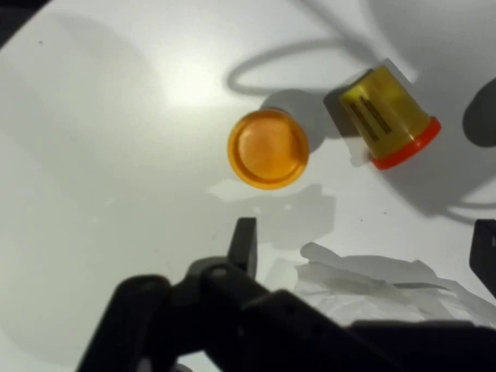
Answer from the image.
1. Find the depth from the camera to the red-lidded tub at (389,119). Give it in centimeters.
About 25.2 cm
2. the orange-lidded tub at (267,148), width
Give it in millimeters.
About 50 mm
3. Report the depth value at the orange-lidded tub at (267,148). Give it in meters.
About 0.248 m
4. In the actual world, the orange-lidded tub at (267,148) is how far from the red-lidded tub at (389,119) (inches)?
About 3.1 in
